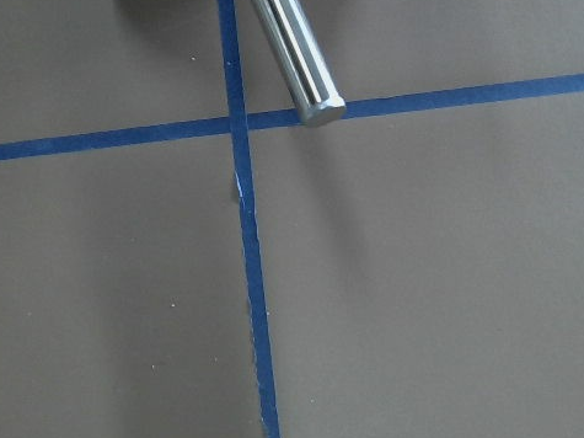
Say how far the spot at pixel (x=142, y=0) is from the spot at pixel (x=37, y=273).
[A] 6.9 inches
[B] 4.4 inches
Answer:
[A]
Estimate the true distance between the spot at pixel (x=339, y=74) and the spot at pixel (x=531, y=399).
[A] 8.6 inches
[B] 16.1 inches
Answer:
[A]
Please report the distance between the lens and the spot at pixel (x=142, y=0).
[A] 29.1 inches
[B] 13.5 inches
[C] 62.6 inches
Answer:
[B]
What's the range from the camera to the spot at pixel (x=37, y=273)?
[A] 2.8 inches
[B] 4.8 inches
[C] 8.1 inches
[D] 13.9 inches
Answer:
[D]
depth from camera for the spot at pixel (x=339, y=74)
[A] 13.1 inches
[B] 19.1 inches
[C] 8.9 inches
[D] 28.0 inches
Answer:
[A]
If I'm looking through this camera, how far away is the spot at pixel (x=477, y=185)?
[A] 8.6 inches
[B] 12.8 inches
Answer:
[B]
